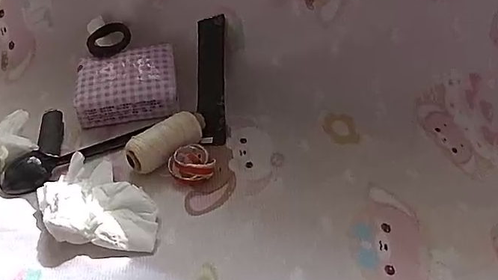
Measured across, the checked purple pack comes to 7.3 centimeters.
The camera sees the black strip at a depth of 31.3 centimeters.
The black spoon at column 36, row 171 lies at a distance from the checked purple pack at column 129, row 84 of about 8.8 centimeters.
